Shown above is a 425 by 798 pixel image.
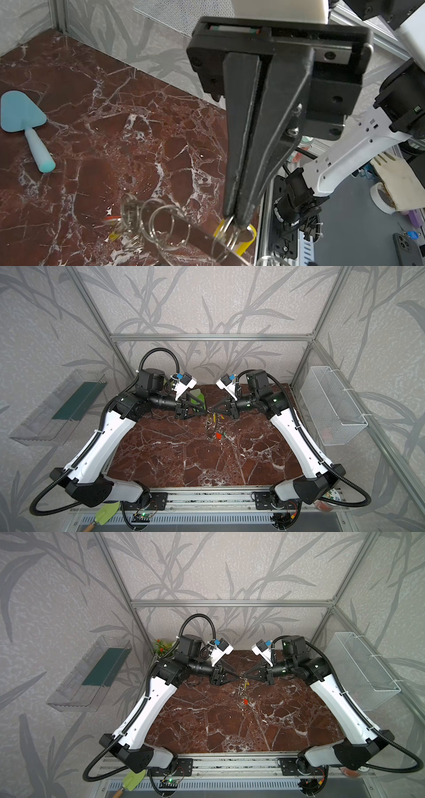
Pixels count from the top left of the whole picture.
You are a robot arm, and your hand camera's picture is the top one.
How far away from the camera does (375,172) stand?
822 millimetres

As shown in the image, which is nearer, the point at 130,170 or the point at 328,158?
the point at 328,158

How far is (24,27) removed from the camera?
2.304ft

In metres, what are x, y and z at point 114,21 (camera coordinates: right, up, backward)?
(-0.284, 0.305, -0.763)

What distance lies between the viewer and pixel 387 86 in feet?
1.197

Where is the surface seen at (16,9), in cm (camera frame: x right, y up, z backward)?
(-47.8, 28.6, -66.4)

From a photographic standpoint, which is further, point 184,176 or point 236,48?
point 184,176

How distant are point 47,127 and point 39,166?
112 millimetres

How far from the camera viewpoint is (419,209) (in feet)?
2.525

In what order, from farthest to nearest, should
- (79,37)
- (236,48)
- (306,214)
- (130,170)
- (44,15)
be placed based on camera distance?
(79,37)
(44,15)
(130,170)
(306,214)
(236,48)

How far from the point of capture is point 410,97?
1.079 ft

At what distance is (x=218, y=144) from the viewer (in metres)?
0.683

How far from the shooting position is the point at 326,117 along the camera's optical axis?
6.05 inches

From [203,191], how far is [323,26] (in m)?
0.495

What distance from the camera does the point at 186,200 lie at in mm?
555

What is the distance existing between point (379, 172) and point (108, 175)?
81.6 centimetres

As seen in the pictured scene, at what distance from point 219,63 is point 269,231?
0.506 meters
